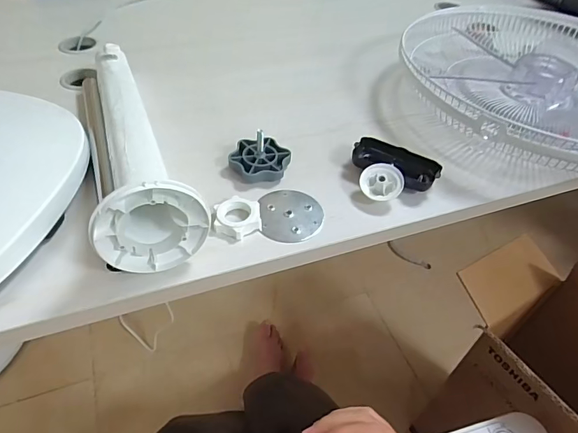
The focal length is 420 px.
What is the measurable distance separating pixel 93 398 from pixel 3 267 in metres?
0.803

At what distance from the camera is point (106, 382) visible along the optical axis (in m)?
1.091

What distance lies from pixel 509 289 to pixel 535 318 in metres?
0.213

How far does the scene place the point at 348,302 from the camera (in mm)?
1335

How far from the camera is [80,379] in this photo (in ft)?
3.574

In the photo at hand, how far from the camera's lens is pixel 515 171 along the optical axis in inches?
22.96

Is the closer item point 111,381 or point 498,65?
point 498,65

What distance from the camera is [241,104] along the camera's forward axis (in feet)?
2.112

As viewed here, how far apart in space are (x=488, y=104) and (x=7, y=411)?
4.061ft

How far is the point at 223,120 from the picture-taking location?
0.612 metres

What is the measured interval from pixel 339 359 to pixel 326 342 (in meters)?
0.058

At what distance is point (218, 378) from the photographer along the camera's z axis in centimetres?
111.5

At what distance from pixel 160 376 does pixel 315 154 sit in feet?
2.703

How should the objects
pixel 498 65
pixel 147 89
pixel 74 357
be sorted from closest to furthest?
pixel 147 89 → pixel 498 65 → pixel 74 357

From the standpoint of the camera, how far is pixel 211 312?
1.199 meters

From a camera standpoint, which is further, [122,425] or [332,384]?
[332,384]

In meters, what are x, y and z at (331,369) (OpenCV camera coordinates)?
(0.120, 0.437, 1.209)

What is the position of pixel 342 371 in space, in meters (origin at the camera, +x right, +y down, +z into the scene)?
(0.152, 0.441, 1.206)

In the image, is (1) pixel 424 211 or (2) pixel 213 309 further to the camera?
(2) pixel 213 309

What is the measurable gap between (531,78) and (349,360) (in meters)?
0.870

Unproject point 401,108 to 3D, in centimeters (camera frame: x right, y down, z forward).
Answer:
(18.0, -17.3, 68.0)

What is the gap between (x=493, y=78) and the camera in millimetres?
709

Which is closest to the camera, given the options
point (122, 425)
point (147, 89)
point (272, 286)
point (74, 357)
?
point (147, 89)
